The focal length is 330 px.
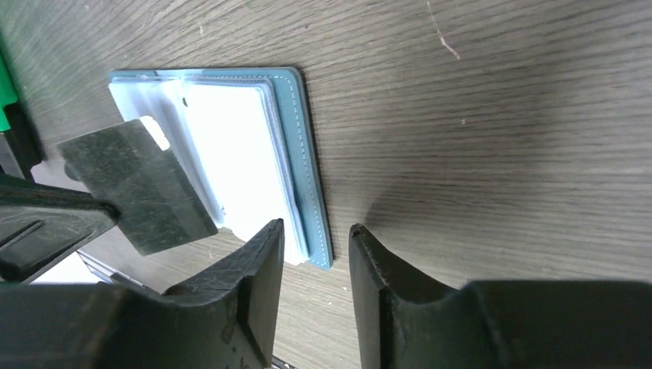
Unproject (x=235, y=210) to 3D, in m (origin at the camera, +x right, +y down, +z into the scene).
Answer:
(-0.049, 0.012, 0.190)

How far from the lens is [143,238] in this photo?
207 mm

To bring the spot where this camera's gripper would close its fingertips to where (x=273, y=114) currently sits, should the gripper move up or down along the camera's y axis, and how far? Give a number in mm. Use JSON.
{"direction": "up", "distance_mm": 48}

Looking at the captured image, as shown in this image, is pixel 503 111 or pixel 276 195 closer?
pixel 503 111

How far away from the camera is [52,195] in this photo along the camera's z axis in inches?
7.28

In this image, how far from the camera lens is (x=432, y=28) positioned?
93mm

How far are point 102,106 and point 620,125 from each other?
301 millimetres

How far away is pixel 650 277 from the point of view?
93 millimetres

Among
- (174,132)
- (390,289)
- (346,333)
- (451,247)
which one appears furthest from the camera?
(346,333)

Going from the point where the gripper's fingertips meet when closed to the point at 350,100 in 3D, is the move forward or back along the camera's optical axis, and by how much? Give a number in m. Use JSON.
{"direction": "back", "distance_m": 0.029}

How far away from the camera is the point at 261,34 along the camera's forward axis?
0.129m

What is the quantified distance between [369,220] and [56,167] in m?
0.478

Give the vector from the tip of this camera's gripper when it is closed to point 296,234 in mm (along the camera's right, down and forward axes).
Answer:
(-10, 5, 15)

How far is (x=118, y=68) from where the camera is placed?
210 mm

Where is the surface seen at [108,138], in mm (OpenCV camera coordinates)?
(-111, -26, 171)

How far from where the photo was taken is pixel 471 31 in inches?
3.46

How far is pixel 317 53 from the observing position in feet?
0.390

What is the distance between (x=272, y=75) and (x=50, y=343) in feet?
0.378

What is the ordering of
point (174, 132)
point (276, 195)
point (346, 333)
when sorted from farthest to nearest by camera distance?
point (346, 333) > point (174, 132) > point (276, 195)

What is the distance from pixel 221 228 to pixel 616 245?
212 mm

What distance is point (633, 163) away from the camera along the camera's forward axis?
8.2cm

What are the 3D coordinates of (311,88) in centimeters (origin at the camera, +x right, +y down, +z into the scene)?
(-0.4, -3.9, 12.9)

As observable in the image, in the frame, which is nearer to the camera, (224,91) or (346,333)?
(224,91)

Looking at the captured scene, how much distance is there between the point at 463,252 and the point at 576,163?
0.165 ft

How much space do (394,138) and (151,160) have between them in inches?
5.33

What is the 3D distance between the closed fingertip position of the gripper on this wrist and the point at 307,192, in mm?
17
